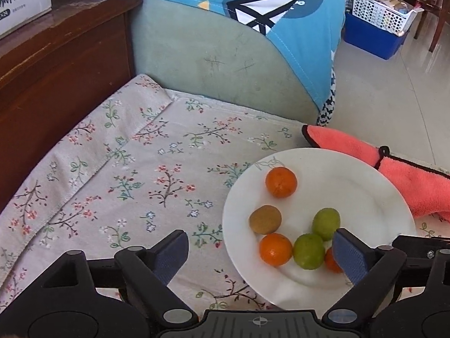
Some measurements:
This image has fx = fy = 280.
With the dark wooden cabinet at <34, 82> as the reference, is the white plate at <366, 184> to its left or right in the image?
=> right
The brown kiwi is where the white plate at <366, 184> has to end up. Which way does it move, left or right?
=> left
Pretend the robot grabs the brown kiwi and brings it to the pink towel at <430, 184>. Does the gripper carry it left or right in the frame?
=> right
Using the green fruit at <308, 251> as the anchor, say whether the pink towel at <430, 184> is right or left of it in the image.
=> right
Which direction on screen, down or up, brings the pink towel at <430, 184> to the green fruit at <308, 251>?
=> down
